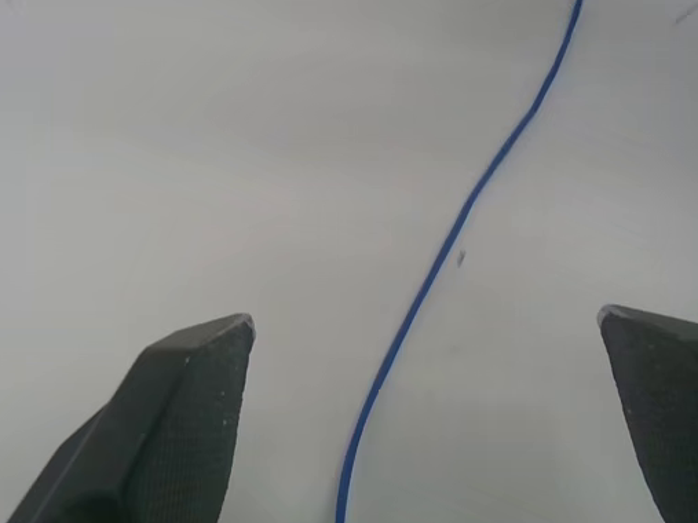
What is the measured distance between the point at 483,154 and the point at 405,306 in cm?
6.1

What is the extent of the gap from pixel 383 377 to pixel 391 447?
0.061ft

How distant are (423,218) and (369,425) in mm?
65

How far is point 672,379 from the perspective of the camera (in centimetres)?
7.4

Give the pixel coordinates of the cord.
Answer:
(439, 263)

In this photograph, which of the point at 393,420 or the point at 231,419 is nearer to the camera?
the point at 231,419

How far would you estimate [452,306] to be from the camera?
0.149 m

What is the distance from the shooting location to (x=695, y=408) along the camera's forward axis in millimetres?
68

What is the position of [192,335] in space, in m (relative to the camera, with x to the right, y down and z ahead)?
(-0.024, 0.011, 0.085)

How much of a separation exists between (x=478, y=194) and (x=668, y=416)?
0.337 ft

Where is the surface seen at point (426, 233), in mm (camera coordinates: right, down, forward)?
(23, -8, 162)

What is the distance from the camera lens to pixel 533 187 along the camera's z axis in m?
0.169

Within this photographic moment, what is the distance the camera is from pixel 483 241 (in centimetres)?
15.9

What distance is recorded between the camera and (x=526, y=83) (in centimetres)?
18.9

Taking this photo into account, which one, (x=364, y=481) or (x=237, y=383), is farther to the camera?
(x=364, y=481)

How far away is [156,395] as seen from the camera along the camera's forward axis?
0.221 ft

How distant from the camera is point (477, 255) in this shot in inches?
6.19

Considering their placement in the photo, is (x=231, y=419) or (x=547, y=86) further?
(x=547, y=86)
